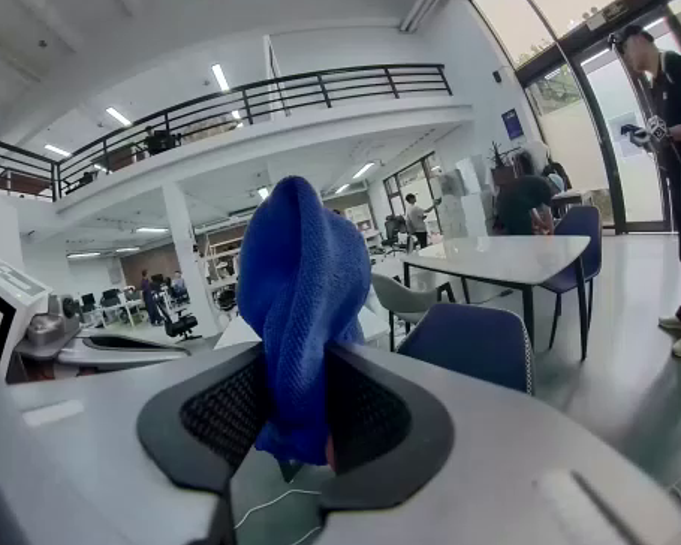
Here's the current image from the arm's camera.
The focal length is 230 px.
- Does the spot at (110, 196) lie farther from the camera than the spot at (385, 301)?
- Yes
- Does the spot at (484, 325) lie farther from the camera than the spot at (500, 165)?
- No
- What's the depth of the spot at (437, 89) in this frame?
- 3.5 m
- Estimate depth: the spot at (205, 327).
- 3.0 m
- Check whether the distance from the camera to the spot at (380, 117) is below 4.3 m.
- Yes
